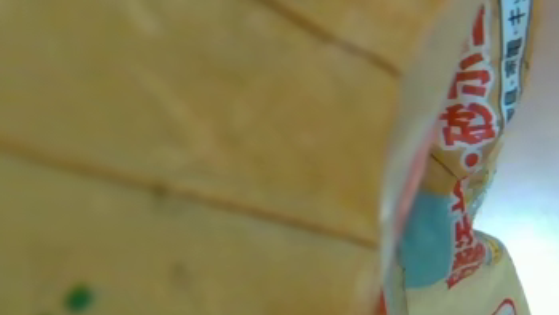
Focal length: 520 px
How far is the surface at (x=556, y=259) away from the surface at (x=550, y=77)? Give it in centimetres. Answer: 7.5 cm
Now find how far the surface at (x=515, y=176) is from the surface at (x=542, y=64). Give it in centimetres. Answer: 4.9 cm
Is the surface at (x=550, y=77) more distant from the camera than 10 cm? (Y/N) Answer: Y
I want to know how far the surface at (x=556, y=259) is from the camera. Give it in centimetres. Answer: 21.7 cm
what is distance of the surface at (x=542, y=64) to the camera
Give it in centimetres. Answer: 23.3 cm
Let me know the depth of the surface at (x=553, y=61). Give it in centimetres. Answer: 22.9 cm
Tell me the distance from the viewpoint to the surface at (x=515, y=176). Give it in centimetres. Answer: 23.5 cm
